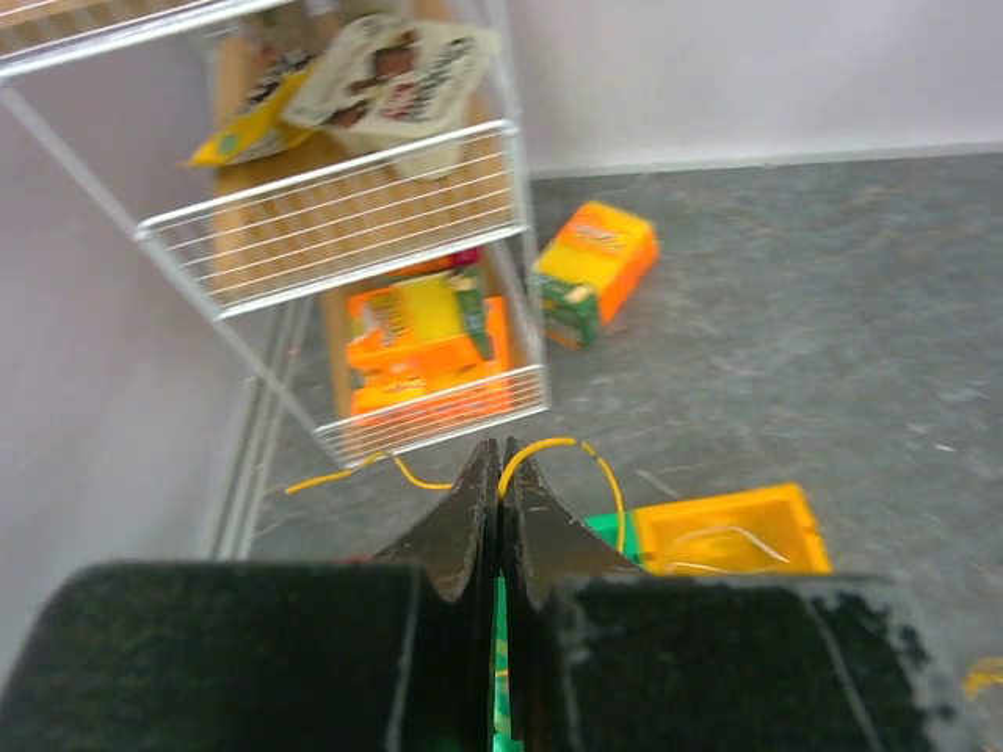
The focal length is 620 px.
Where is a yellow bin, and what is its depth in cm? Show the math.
Pixel: (760, 531)
Edge pixels: (638, 531), (817, 528)
Span in the image = √((817 − 638)² + (531 − 528)²) = 179 px
True span ≈ 12.1 cm
Distance = focal length × true span / span in the image = 620 × 12.1 / 179 = 41.9 cm
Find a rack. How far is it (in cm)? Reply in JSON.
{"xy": [307, 223], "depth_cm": 37.0}
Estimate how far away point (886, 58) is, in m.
0.61
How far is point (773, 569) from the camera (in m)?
0.44
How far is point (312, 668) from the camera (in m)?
0.03
